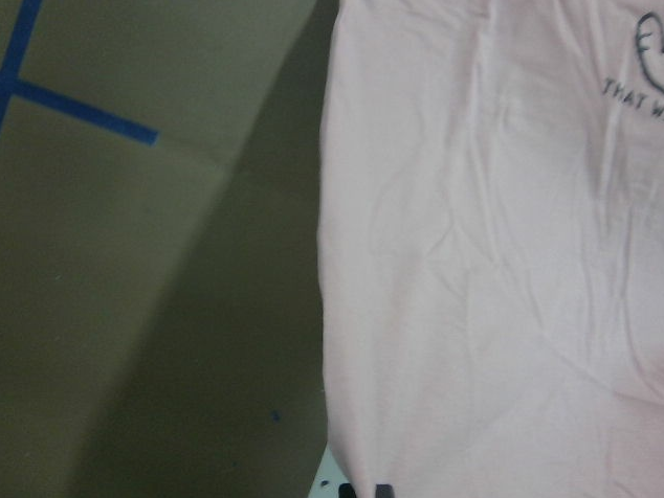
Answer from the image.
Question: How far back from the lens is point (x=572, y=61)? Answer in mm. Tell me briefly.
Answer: The range from the camera to point (x=572, y=61) is 328 millimeters.

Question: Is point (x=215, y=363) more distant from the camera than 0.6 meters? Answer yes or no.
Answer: No

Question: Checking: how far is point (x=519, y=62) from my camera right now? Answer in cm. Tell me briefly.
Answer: Relative to the camera, point (x=519, y=62) sits at a depth of 32.2 centimeters.

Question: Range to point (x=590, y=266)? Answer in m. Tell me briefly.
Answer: From the viewpoint of this photo, point (x=590, y=266) is 0.336 meters away.

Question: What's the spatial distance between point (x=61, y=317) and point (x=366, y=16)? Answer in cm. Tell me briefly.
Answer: The Euclidean distance from point (x=61, y=317) to point (x=366, y=16) measures 27.4 centimeters.

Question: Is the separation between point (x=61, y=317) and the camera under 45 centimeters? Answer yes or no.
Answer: Yes

